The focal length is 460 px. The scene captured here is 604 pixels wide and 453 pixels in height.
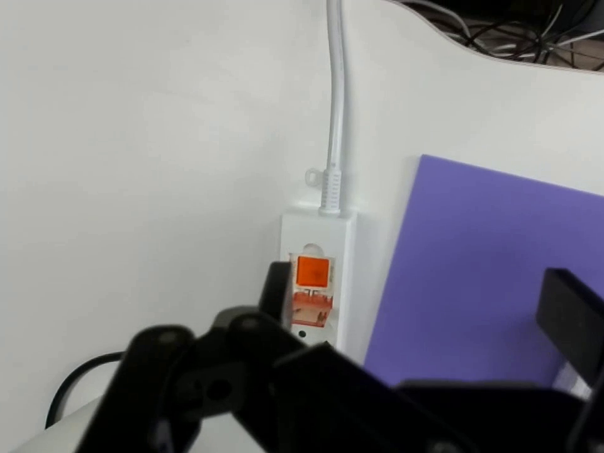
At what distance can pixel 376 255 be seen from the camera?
0.338 metres

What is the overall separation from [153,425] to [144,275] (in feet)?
1.044

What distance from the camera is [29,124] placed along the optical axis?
0.383 meters

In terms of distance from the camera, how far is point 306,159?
336 millimetres

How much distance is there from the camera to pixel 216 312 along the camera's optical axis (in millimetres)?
376

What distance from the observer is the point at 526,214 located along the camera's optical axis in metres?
0.306

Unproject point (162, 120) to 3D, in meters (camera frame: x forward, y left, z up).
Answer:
(0.356, 0.105, 0.080)

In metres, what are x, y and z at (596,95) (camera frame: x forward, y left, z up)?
(0.284, -0.188, 0.084)

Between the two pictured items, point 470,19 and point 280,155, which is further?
point 470,19

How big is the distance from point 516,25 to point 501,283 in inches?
31.67

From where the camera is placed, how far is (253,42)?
329 mm

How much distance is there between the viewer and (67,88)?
36.9 cm

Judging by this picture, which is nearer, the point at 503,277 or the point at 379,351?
the point at 503,277

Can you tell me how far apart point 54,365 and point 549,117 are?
1.462 ft

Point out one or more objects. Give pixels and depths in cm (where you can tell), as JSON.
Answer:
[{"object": "small square orange switch", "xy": [313, 272], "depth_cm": 30.9}, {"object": "thick white cable", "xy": [336, 95]}]

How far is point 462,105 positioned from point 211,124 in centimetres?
18.0

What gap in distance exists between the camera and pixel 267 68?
330 millimetres

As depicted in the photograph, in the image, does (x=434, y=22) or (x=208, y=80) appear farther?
(x=434, y=22)
